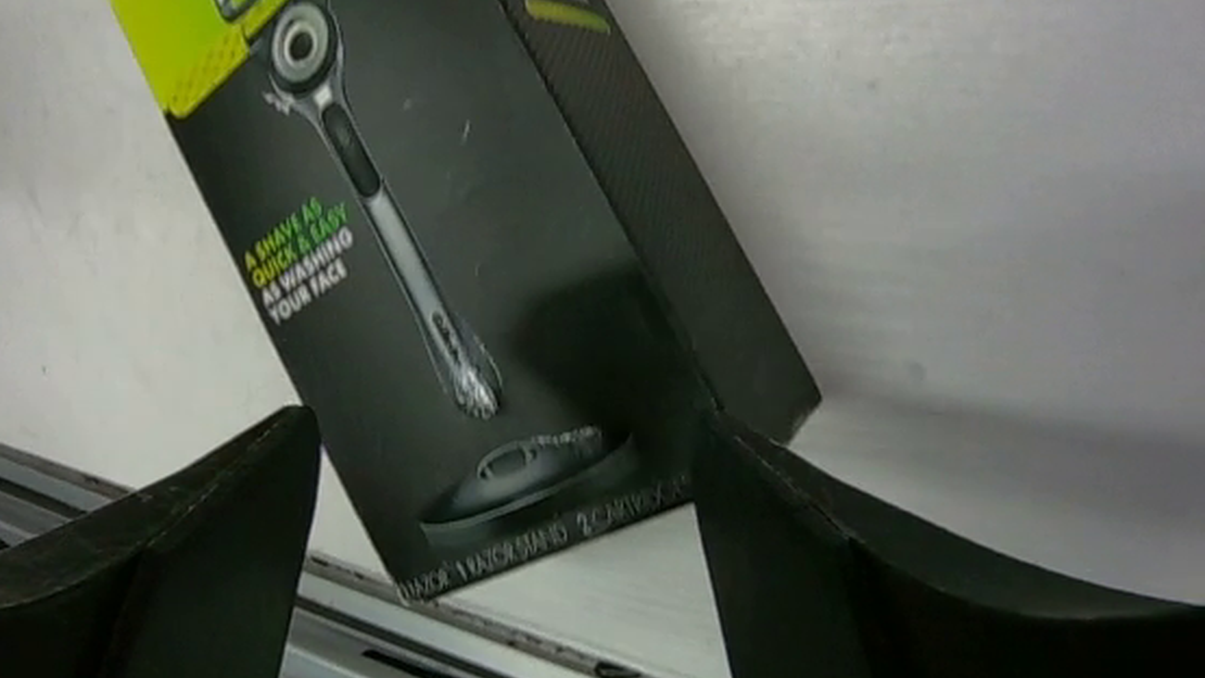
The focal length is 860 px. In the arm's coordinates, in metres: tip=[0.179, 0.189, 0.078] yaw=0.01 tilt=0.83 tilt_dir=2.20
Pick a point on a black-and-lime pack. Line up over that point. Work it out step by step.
Black-and-lime pack: pixel (498, 277)
Spot straight below the gripper: (547, 384)
Error right in the picture ≈ -0.013 m
Error up in the picture ≈ 0.020 m
Picture right, in the arm's axes = (cos(yaw), sin(yaw)) = (cos(0.01), sin(0.01)) = (1.000, 0.010)
Picture up, in the arm's axes = (-sin(yaw), cos(yaw)) = (-0.010, 1.000)
Move = error right · picture right + error up · picture up = -0.013 · (1.000, 0.010) + 0.020 · (-0.010, 1.000) = (-0.013, 0.020) m
Goal = tip + move = (0.179, 0.189) + (-0.013, 0.020) = (0.166, 0.209) m
Distance to move = √((-0.013)² + 0.020²) = 0.024 m
Lined up already (within 0.02 m)? 0.024 ≥ 0.02, so no
